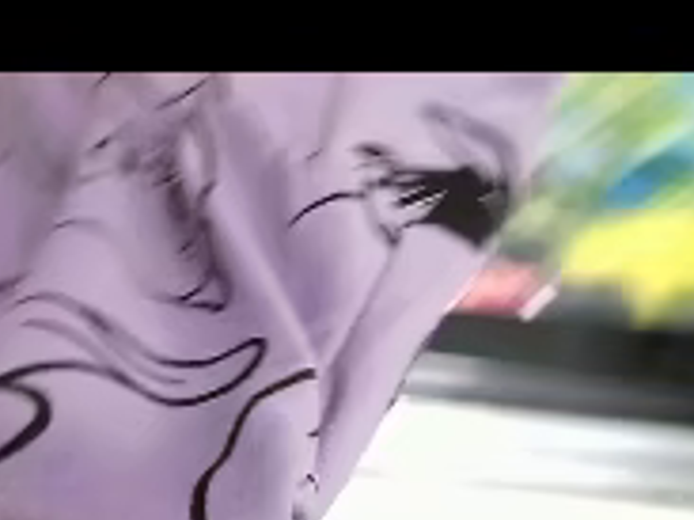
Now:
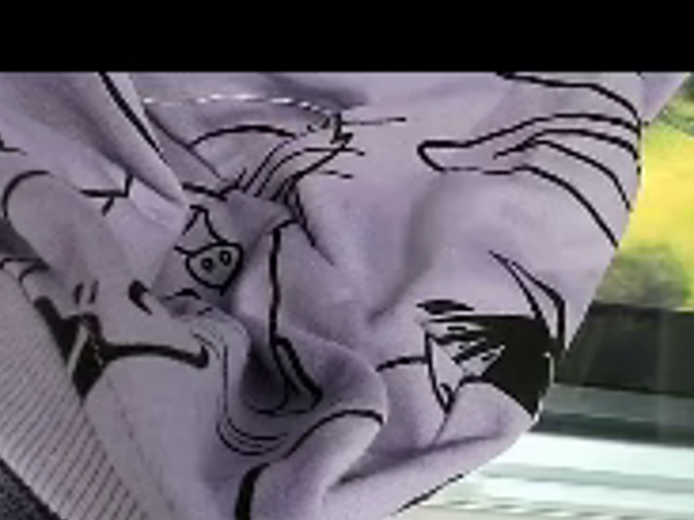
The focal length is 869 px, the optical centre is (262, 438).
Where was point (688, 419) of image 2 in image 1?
[561, 381]
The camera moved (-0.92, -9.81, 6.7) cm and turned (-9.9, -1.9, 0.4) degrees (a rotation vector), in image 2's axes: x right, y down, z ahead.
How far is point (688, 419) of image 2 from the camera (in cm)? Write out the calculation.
In image 1: (561, 381)
Lens distortion: small
Without the rotation = (561, 381) rotated by (9.9, 1.9, -0.4) degrees = (601, 223)
Disparity in y = 223 - 419 = -196 px
Pixels from centre = 223 - 438 = -215 px
Depth = (focal length * move down - pixels from centre * move ahead) / disparity = (869 * (-9.81) - (-215) * 6.7) / (-196) = (-8524.89 - (-1440.5)) / (-196) = -7084.39 / (-196) = 36.1 cm
